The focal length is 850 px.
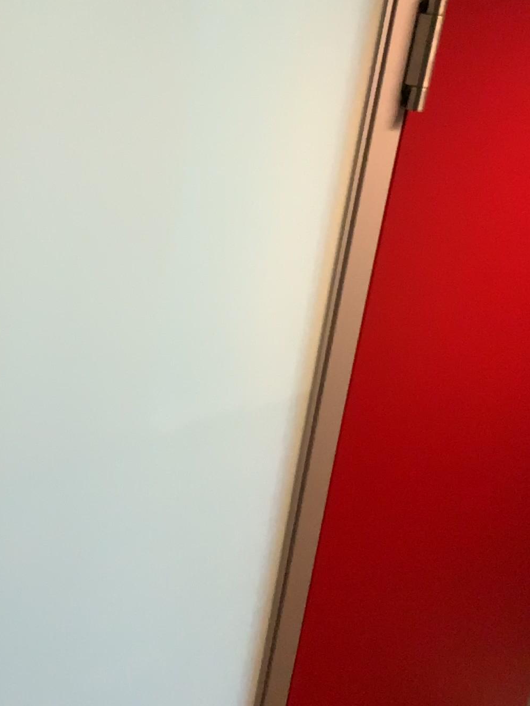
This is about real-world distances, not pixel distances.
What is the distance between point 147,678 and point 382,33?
0.74 meters

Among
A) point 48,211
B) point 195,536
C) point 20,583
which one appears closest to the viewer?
point 48,211

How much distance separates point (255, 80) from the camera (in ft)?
2.45

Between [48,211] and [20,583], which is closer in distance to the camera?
[48,211]

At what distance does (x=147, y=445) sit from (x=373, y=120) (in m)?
0.40

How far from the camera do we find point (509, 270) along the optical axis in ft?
3.99

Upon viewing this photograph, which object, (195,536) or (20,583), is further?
(195,536)

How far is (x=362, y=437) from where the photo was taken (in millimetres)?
1093

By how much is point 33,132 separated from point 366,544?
0.80 metres

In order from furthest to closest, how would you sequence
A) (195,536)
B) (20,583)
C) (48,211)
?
(195,536), (20,583), (48,211)

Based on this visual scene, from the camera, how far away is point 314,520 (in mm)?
1085

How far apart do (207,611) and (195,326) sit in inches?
14.9

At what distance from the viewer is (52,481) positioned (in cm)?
76

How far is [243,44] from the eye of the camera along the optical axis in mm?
720

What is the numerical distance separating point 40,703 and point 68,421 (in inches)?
12.2

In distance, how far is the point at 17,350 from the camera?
2.23ft

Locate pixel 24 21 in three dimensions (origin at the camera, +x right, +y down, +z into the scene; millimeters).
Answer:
(-167, -231, 575)

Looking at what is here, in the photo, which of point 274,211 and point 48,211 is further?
point 274,211

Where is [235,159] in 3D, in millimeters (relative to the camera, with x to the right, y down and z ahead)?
(-27, -176, 767)

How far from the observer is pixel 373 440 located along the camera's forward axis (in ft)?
3.67

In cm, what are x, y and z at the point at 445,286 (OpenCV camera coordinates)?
(23, -9, 111)

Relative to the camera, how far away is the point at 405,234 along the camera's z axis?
0.99 meters

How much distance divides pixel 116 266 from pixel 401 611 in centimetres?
89
